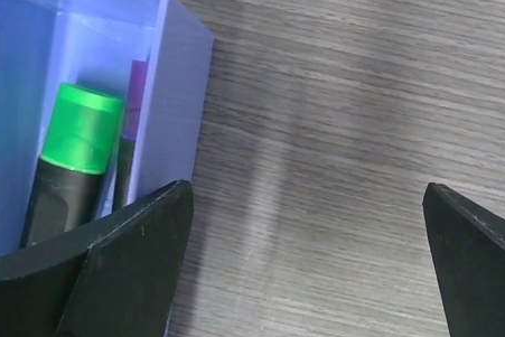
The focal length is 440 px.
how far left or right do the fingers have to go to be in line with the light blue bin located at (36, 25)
11.0 centimeters to the left
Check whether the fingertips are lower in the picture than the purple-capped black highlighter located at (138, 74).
yes
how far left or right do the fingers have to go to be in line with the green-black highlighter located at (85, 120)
8.8 centimeters to the left
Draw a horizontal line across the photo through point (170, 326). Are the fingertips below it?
no
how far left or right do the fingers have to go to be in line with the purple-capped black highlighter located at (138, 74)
6.8 centimeters to the left
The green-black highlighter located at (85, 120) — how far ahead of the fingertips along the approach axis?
3.5 centimeters
